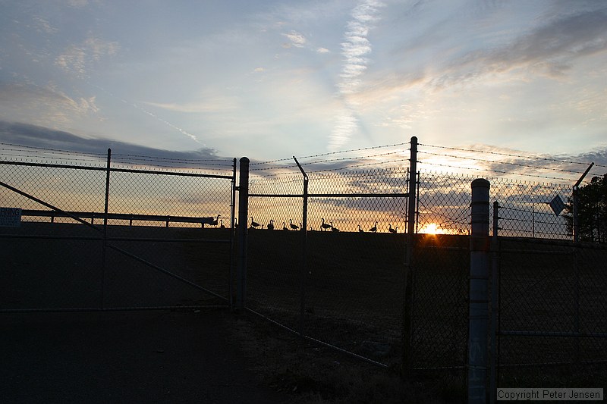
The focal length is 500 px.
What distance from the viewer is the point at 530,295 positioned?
18172 mm

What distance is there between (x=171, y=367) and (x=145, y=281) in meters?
8.23

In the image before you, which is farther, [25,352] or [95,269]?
[95,269]

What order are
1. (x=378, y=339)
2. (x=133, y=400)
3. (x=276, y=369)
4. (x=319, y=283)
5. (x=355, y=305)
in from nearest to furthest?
(x=133, y=400)
(x=276, y=369)
(x=378, y=339)
(x=355, y=305)
(x=319, y=283)

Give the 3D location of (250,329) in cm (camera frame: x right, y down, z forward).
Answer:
(-99, 238, 937)

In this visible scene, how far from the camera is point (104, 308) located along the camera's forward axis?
948cm

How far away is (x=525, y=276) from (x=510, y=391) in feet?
63.6

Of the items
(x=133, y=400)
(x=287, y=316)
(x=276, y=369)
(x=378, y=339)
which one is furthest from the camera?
(x=287, y=316)

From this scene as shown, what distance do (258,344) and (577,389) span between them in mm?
4680

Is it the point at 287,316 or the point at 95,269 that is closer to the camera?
the point at 287,316

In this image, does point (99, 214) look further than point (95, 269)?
No

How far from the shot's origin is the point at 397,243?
26.1 ft

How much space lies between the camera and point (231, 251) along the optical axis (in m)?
10.9

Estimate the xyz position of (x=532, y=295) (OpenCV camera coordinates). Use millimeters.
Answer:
(8350, 3434, 18297)

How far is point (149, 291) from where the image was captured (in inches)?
518

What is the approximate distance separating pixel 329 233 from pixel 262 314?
2216 mm

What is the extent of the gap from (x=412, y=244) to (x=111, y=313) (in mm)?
7021

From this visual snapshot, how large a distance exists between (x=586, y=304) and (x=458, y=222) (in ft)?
45.6

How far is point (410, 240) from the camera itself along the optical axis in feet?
19.7

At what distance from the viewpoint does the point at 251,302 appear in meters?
12.0

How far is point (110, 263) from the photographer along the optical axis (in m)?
17.7

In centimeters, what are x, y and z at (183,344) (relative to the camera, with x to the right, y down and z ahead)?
(-196, 233, 819)

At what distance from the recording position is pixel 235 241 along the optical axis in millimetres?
12047
